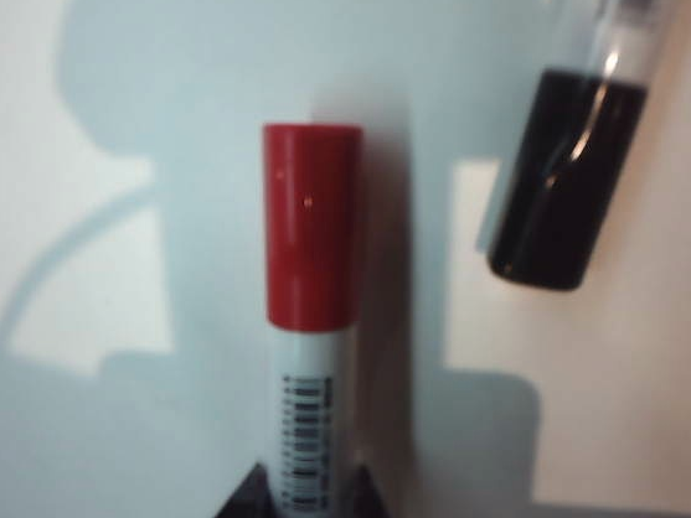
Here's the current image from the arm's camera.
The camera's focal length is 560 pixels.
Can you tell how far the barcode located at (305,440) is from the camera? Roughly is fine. 9 cm
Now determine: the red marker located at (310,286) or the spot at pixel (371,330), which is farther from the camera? The spot at pixel (371,330)
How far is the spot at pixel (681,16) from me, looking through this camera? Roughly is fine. 8 cm
